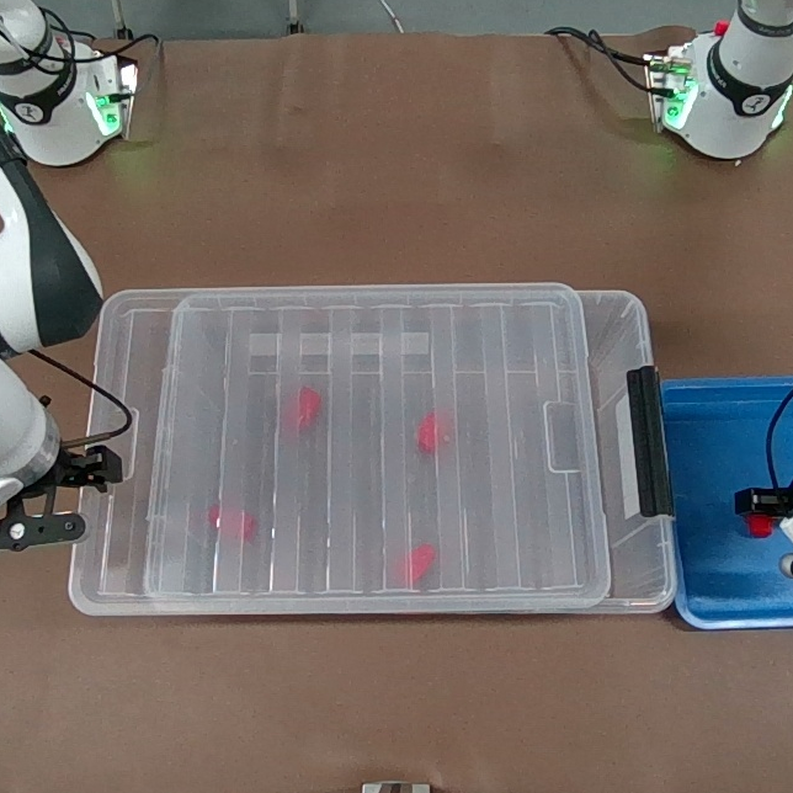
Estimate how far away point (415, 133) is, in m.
1.308
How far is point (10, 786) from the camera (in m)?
0.980
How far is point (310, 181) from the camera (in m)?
1.280
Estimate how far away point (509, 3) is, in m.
2.495
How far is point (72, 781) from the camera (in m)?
0.982
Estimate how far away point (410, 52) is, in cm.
136.4
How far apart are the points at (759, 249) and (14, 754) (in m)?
1.267
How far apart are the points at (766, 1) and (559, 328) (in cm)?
49.8
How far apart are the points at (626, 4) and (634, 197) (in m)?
1.570
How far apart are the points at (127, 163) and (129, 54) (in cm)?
22.1
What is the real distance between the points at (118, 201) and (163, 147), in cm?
12.1
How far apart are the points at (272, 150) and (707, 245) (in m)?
0.710
